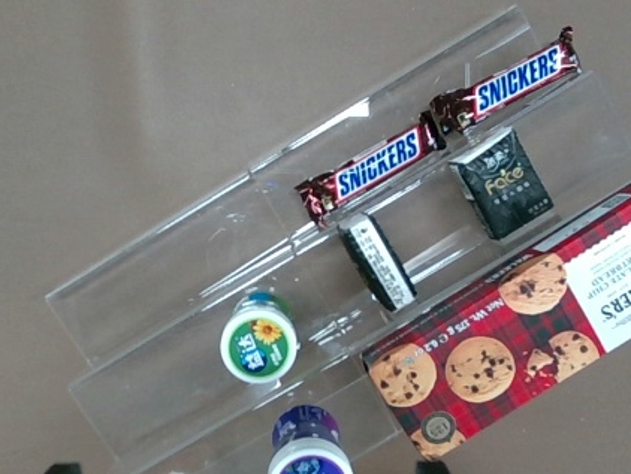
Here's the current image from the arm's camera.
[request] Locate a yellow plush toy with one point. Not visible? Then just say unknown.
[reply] unknown
